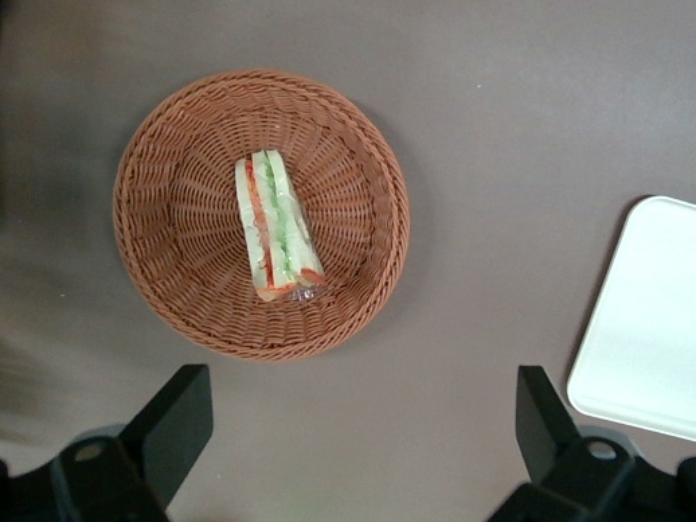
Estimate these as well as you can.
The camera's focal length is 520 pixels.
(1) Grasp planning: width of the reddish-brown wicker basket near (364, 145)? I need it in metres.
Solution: 0.291 m
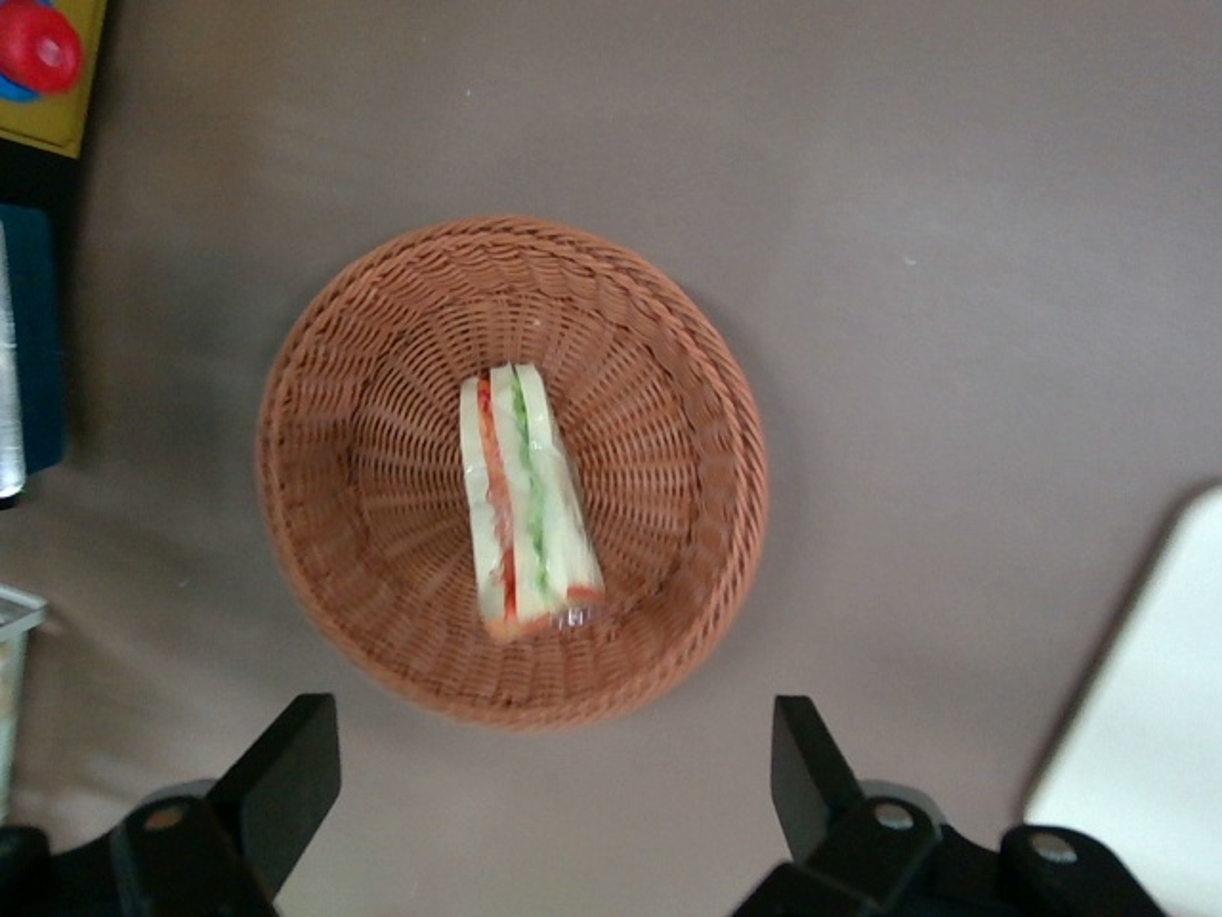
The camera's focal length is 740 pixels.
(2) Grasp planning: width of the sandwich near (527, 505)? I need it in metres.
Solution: 0.058 m
